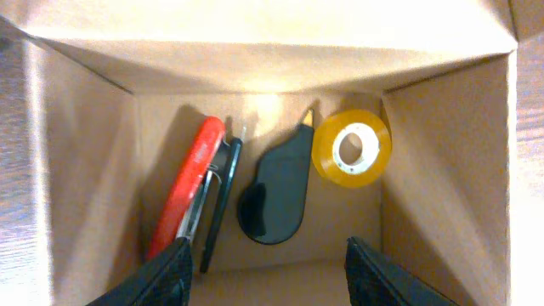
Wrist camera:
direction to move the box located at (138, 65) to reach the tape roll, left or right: right
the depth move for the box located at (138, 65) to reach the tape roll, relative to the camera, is farther
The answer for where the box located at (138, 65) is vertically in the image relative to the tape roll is up.
